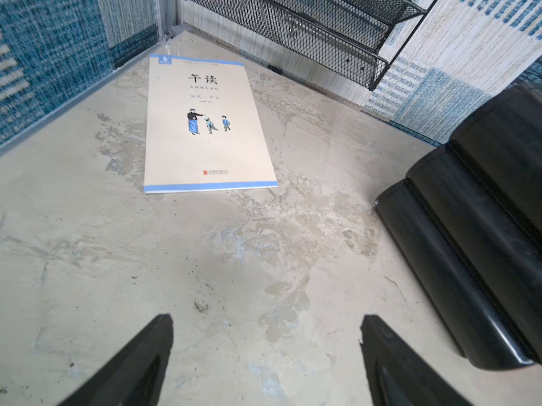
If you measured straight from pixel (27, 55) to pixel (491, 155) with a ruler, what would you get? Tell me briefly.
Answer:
20.0 inches or so.
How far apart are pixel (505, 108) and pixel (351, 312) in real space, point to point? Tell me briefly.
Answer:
The distance is about 8.8 inches.
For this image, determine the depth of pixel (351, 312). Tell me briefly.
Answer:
About 9.6 inches from the camera.
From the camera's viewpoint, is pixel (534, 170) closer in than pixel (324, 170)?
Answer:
yes
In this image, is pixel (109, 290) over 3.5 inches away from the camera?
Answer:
yes
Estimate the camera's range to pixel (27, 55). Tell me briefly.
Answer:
Roughly 10.5 inches.
